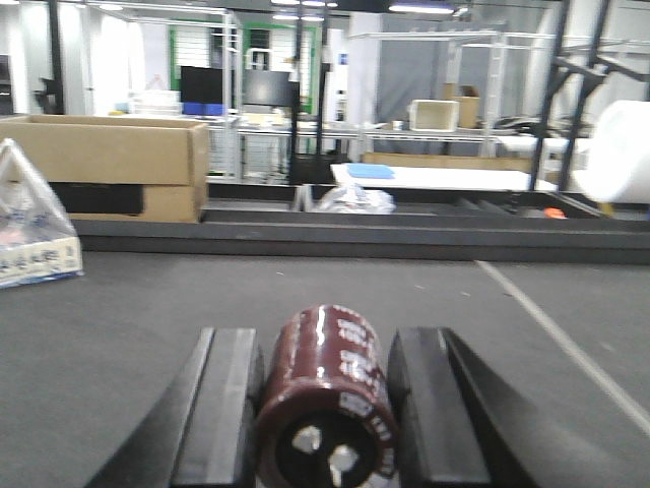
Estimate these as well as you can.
distance to the spot at pixel (49,270) minus distance to the dark brown cylindrical capacitor near (325,397): 84.4 cm.
camera range to the spot at pixel (37,148): 105.6 cm.
larger camera distance the spot at pixel (145,254) or the spot at pixel (193,401): The spot at pixel (145,254).
distance camera to the spot at pixel (266,473): 10.2 cm.
farthest of the spot at pixel (401,455) and the spot at pixel (466,258): The spot at pixel (466,258).
est. distance the dark brown cylindrical capacitor near (325,397) to the spot at pixel (49,270): 98.8 cm.
range the spot at pixel (37,148) to the spot at pixel (466,258): 96.0 cm.
